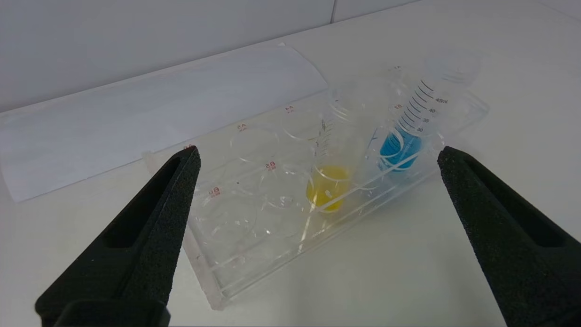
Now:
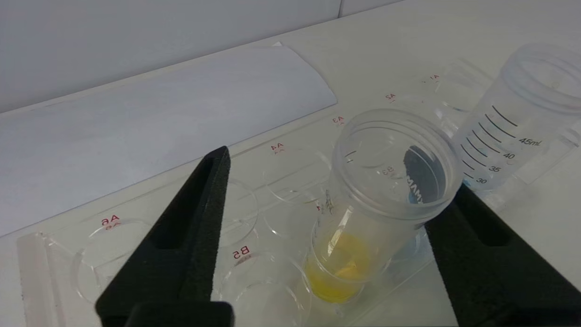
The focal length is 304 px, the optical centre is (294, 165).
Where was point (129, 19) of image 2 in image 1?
[170, 23]
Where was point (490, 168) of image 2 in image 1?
[423, 120]
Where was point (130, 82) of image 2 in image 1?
[167, 72]
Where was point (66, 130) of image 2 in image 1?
[123, 107]
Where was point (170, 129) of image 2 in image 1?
[202, 107]
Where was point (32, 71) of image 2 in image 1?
[96, 62]
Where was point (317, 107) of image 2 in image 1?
[314, 93]
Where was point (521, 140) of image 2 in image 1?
[436, 99]
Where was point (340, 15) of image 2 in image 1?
[332, 21]
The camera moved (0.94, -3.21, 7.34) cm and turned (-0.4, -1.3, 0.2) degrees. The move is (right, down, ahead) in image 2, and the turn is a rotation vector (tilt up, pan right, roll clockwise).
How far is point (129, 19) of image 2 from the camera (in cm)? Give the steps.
In image 1: (170, 23)
Lens distortion: small
With the camera's turn undone = (170, 23) rotated by (0.4, 1.3, -0.2) degrees = (177, 22)
Disparity in x = 177 - 129 = 48 px
Pixels from centre = 177 - 294 = -117 px
Depth = (focal length × move right - pixels from centre × move ahead) / disparity = (304 × 0.94 - (-117) × 7.34) / 48 = (285.76 - (-858.78)) / 48 = 1144.54 / 48 = 23.8 cm
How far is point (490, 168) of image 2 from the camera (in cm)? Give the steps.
In image 1: (423, 120)
Lens distortion: small
With the camera's turn undone = (423, 120) rotated by (0.4, 1.3, -0.2) degrees = (431, 117)
Disparity in x = 431 - 490 = -59 px
Pixels from centre = 431 - 294 = 137 px
Depth = (focal length × move right - pixels from centre × move ahead) / disparity = (304 × 0.94 - 137 × 7.34) / (-59) = (285.76 - 1005.58) / (-59) = -719.82 / (-59) = 12.2 cm
